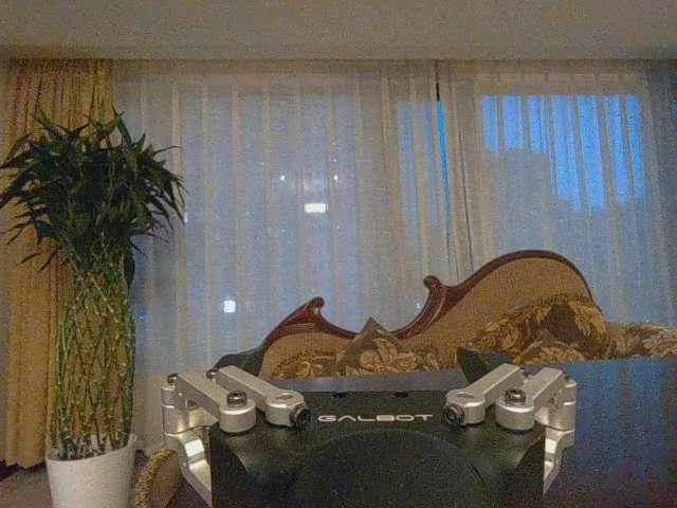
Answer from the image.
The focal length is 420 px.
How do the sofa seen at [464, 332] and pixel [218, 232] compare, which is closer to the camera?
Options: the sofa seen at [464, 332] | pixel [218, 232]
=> the sofa seen at [464, 332]
